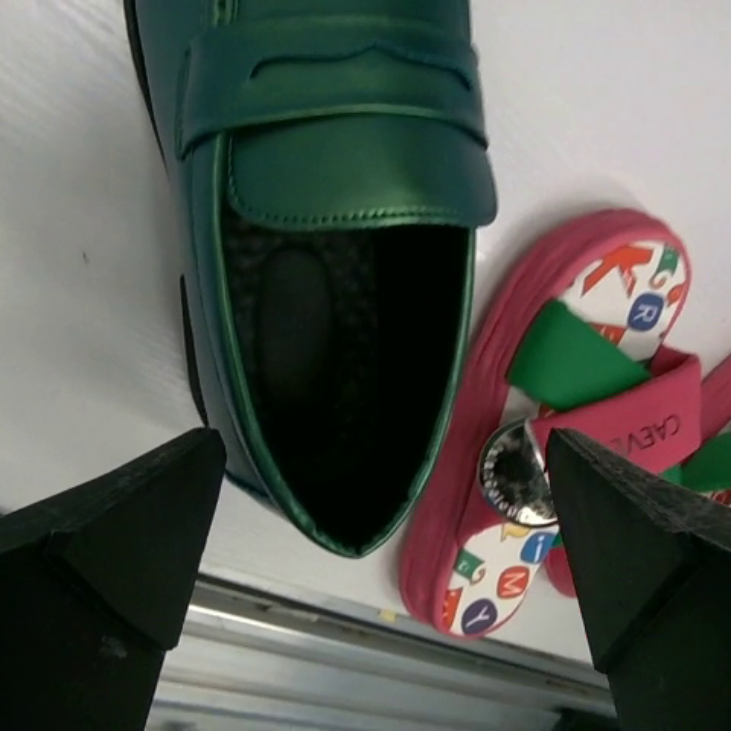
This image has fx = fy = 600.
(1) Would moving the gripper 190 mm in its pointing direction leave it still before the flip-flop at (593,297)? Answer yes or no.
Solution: no
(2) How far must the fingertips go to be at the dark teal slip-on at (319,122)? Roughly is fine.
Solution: 9 cm.
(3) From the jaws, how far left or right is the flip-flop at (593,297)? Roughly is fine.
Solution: 10 cm right, approximately.
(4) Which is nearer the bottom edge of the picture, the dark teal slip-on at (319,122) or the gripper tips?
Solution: The gripper tips are nearer the bottom of the picture than the dark teal slip-on at (319,122).
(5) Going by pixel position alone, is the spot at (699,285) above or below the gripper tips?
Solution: In the camera image, the spot at (699,285) is above the gripper tips.
